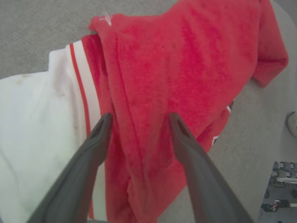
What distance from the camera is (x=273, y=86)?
0.233 m

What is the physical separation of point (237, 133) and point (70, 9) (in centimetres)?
25.0

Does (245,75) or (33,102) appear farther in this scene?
(245,75)

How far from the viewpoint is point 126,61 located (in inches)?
4.57

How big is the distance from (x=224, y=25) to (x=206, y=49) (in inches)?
1.57

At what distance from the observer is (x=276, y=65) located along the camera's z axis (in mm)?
193

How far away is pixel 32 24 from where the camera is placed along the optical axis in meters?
0.152

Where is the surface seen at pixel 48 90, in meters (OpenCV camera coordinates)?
(-0.088, -0.018, 0.130)

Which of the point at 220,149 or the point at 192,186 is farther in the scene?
the point at 220,149

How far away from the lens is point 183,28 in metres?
0.146

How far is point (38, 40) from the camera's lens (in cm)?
14.7

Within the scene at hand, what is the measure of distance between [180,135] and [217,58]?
103 millimetres

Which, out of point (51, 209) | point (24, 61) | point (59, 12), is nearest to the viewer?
point (51, 209)

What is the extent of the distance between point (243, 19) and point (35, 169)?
249 millimetres

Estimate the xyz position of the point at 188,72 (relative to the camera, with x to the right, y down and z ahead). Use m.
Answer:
(0.037, -0.036, 0.139)

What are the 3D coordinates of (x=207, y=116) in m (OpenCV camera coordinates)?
(0.053, 0.005, 0.137)

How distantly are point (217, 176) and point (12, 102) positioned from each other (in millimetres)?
163

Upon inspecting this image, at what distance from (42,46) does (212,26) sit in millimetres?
176

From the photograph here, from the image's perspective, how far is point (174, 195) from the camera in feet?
0.431

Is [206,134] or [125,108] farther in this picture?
[206,134]

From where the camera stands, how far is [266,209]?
1.349 feet

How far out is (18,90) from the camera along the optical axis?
129 mm

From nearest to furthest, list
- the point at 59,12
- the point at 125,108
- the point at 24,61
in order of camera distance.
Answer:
the point at 125,108, the point at 24,61, the point at 59,12
